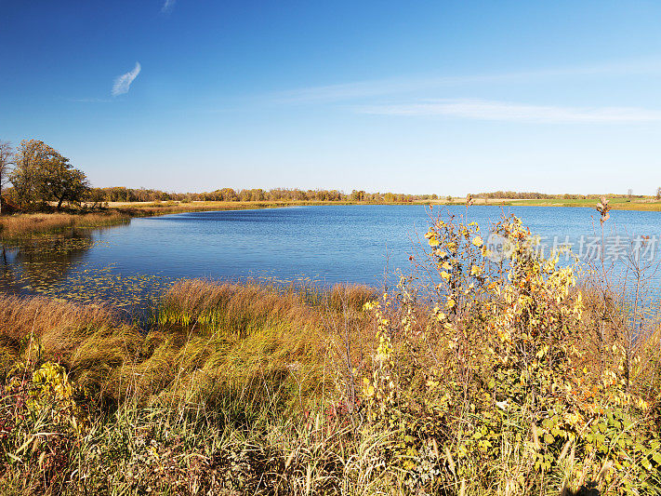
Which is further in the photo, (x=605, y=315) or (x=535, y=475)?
(x=605, y=315)

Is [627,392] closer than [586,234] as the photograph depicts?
Yes

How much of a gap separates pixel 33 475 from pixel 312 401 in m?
2.76

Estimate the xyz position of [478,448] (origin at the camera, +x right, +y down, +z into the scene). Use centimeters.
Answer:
(112, 152, 281)

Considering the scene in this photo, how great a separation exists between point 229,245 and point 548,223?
127 feet

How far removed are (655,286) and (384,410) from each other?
599 inches

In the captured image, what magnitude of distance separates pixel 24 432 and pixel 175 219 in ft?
169

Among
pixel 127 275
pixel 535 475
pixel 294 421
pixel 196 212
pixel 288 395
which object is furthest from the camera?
pixel 196 212

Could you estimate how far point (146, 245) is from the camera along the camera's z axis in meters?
23.6

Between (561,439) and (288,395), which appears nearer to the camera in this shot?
(561,439)

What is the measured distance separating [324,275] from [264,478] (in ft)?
42.9

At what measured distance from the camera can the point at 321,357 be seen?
645 centimetres

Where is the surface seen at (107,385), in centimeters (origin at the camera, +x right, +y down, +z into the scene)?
(-325, 201, 526)

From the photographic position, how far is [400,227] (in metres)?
41.8

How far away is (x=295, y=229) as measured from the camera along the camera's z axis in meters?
38.3

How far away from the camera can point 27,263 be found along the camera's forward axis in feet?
53.5

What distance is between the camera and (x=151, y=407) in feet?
12.2

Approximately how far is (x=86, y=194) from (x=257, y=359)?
4797 cm

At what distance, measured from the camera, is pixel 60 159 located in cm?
4155

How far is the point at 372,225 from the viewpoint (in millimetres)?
44591

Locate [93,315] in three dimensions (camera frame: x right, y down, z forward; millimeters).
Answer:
(-5537, 1587, 8416)

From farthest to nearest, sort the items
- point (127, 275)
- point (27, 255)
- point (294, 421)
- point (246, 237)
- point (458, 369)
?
1. point (246, 237)
2. point (27, 255)
3. point (127, 275)
4. point (294, 421)
5. point (458, 369)

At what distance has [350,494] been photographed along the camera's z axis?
8.31ft
